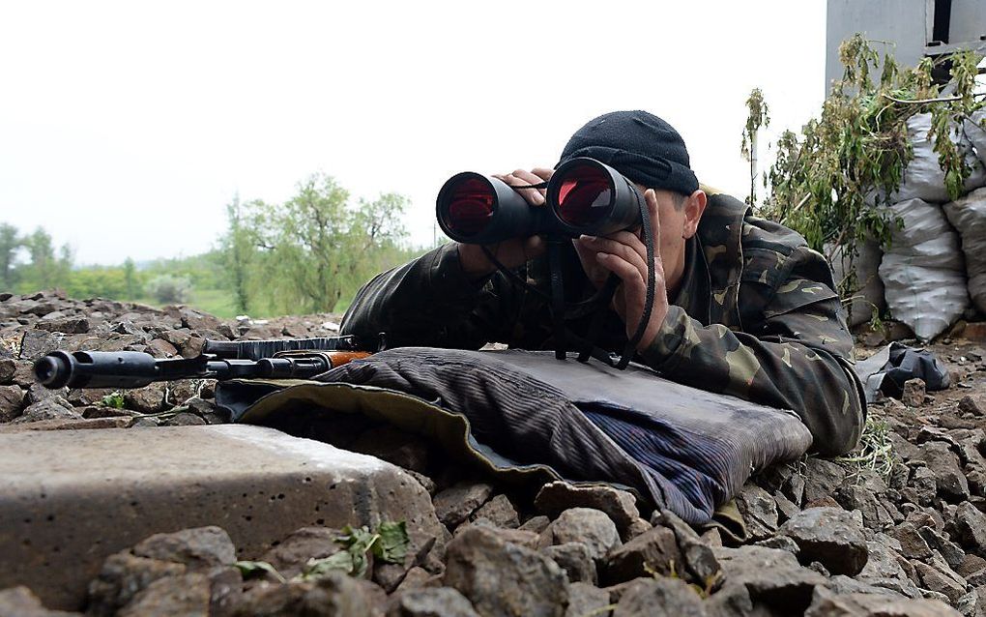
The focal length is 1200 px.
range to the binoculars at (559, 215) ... 4.0 ft.
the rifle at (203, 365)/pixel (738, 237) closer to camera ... The rifle at (203, 365).
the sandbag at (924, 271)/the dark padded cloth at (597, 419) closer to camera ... The dark padded cloth.
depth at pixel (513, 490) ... 3.6 ft.
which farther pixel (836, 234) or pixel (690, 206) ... Pixel (836, 234).
